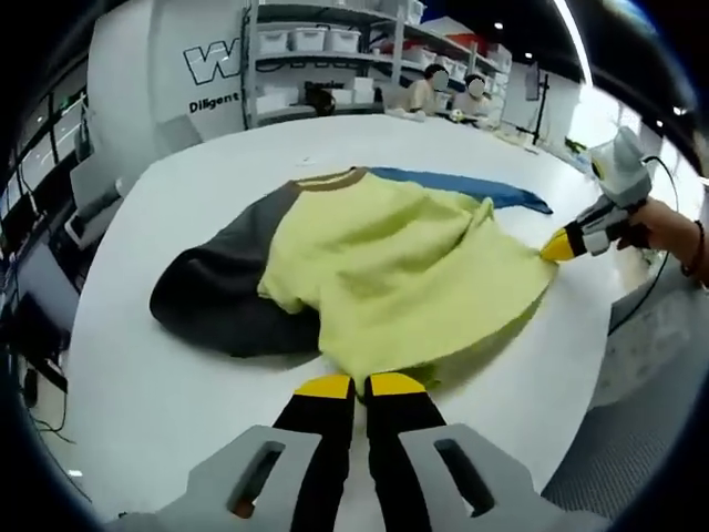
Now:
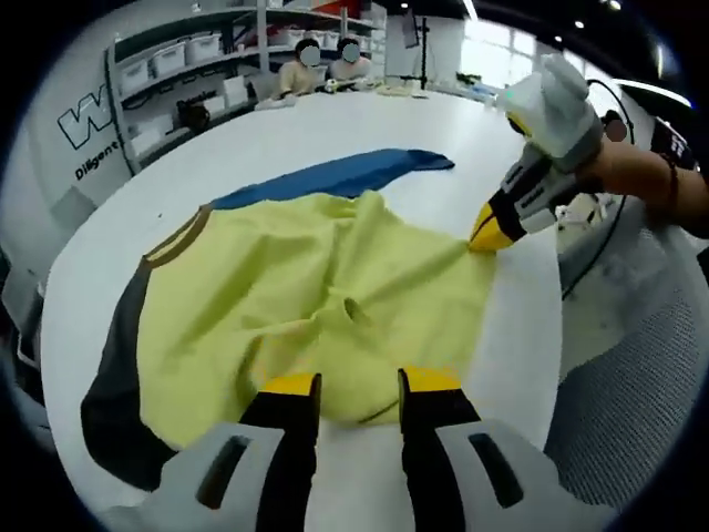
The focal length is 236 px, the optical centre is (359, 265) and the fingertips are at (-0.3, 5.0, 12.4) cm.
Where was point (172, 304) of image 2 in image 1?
[315, 221]
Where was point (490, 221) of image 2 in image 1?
[561, 235]
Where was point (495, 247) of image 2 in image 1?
[560, 259]
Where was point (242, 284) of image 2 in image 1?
[384, 229]
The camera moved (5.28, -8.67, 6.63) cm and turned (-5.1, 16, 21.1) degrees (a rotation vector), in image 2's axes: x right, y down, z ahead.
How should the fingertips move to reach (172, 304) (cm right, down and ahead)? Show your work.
In image 1: (315, 221)
Lens distortion: too large to triangulate
Depth by eye ≈ 18.1 cm
Right of the camera ≈ -19.1 cm
Down from the camera ≈ 3.9 cm
From the fingertips = (right, down, depth) − fingertips = (-19.1, 3.9, 18.1) − (-0.3, 5.0, 12.4) = (-18.8, -1.1, 5.7) cm
Is that point where the fingertips would close? no
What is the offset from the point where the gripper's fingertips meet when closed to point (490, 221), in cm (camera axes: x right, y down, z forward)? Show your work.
In image 1: (561, 235)
Lens distortion: too large to triangulate
Depth by eye ≈ 19.7 cm
Right of the camera ≈ 12.4 cm
Down from the camera ≈ -4.3 cm
From the fingertips = (right, down, depth) − fingertips = (12.4, -4.3, 19.7) − (-0.3, 5.0, 12.4) = (12.7, -9.3, 7.3) cm
Is that point where the fingertips would close? no
